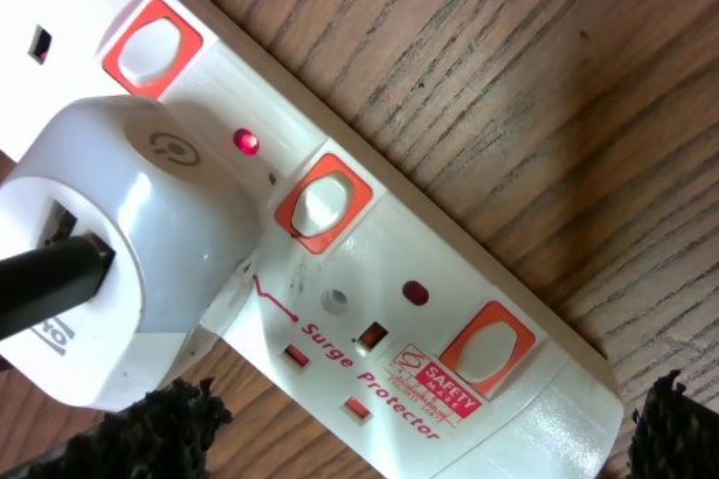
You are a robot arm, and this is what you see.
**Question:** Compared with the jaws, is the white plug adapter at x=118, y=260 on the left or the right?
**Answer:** Left.

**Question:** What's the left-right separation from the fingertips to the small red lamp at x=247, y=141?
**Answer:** Left: 1.7 inches.

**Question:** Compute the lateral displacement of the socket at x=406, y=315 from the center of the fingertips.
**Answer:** Left: 0.2 inches.

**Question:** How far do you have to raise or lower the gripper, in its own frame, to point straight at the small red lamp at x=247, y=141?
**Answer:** Up: 1.9 inches.

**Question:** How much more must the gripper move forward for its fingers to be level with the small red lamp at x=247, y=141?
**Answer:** 1.4 inches.

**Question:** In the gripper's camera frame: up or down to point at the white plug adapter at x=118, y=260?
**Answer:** Up.

